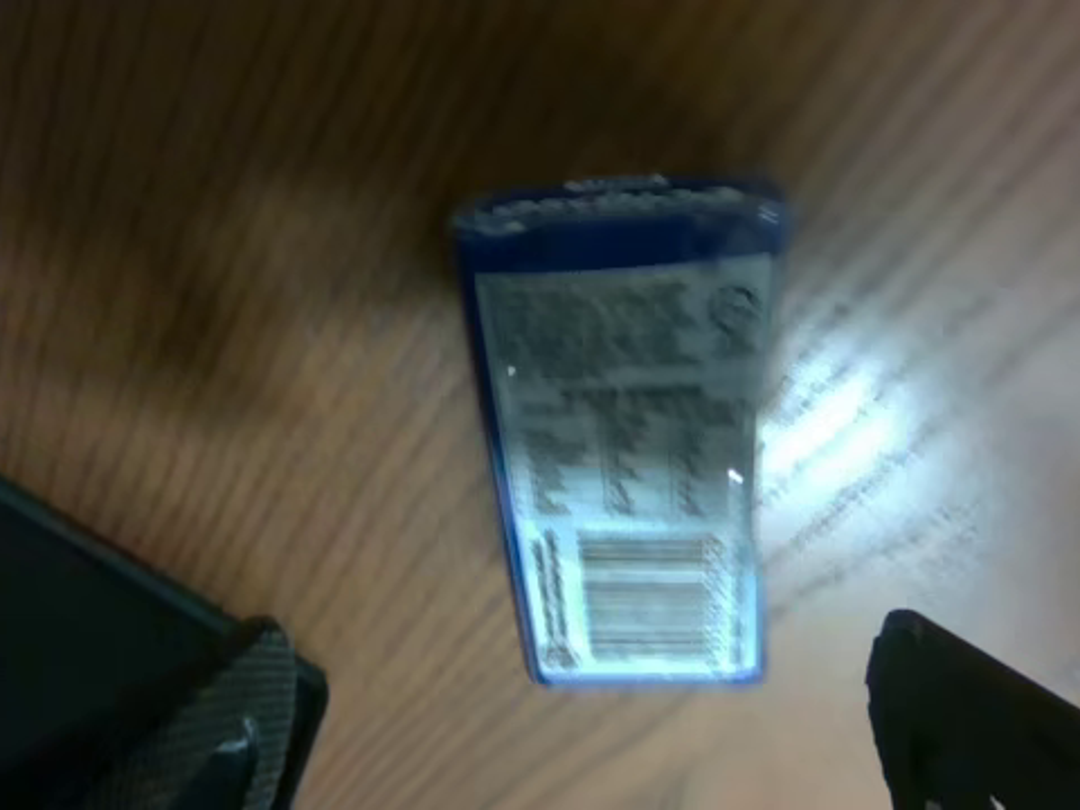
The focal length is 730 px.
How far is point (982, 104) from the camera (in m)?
0.096
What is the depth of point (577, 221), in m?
0.081
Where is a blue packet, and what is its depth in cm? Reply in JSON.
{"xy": [619, 266], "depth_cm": 8.2}
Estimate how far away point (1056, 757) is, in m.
0.061
